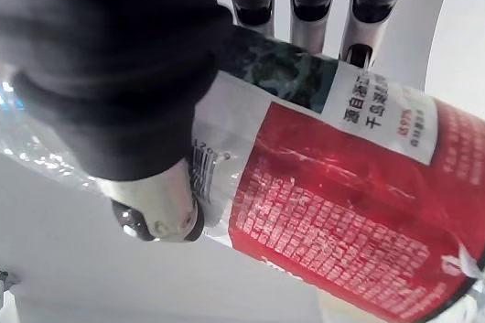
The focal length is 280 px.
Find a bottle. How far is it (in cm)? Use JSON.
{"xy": [369, 189], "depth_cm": 8.2}
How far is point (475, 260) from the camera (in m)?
0.080
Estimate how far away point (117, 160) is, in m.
0.062
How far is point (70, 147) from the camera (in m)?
0.062
